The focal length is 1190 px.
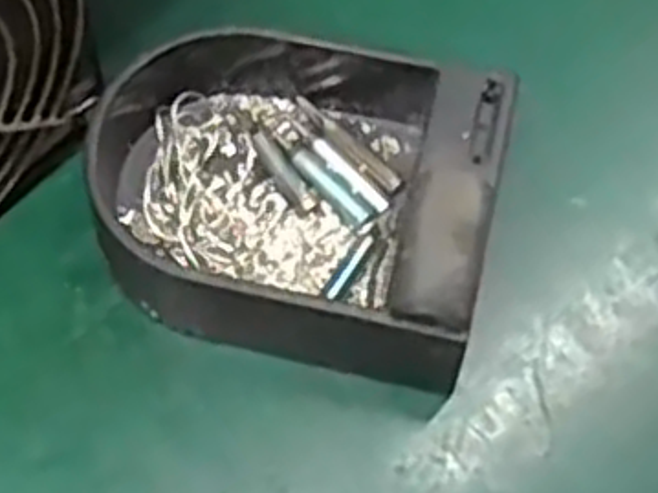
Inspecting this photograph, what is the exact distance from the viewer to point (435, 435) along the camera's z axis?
0.293 meters

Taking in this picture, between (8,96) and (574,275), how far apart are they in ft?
0.489

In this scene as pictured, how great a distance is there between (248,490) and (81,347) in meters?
0.056

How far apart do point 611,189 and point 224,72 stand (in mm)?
108

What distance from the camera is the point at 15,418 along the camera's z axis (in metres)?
0.289

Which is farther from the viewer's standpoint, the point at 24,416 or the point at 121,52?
the point at 121,52

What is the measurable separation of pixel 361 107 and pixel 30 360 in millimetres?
112

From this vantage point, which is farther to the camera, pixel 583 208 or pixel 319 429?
pixel 583 208

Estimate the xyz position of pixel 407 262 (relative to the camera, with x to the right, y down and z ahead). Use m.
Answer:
(0.018, 0.004, 0.276)

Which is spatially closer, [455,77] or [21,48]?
[21,48]

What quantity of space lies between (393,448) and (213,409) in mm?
45

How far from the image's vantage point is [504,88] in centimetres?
30.4

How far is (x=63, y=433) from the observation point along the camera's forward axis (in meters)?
0.287

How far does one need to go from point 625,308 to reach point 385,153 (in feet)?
0.239

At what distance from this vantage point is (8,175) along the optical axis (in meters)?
0.305

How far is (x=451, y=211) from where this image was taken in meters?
0.278

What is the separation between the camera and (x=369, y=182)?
313mm

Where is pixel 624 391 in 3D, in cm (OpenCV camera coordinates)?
(7.1, 3.5, 30.0)

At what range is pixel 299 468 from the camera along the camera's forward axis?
0.287 m

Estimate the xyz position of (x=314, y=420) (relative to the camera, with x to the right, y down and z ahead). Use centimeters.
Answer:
(-0.4, 4.3, 29.3)

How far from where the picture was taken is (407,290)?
273 mm
